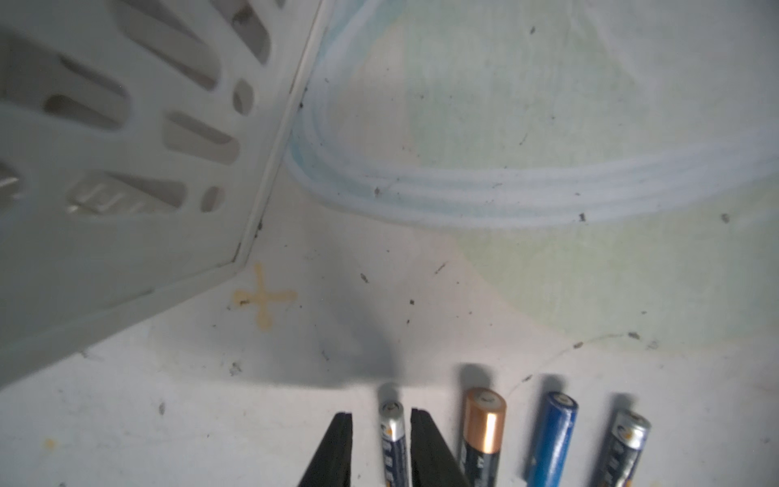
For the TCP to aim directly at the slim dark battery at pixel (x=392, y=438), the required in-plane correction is 0 centimeters right and 2 centimeters down.
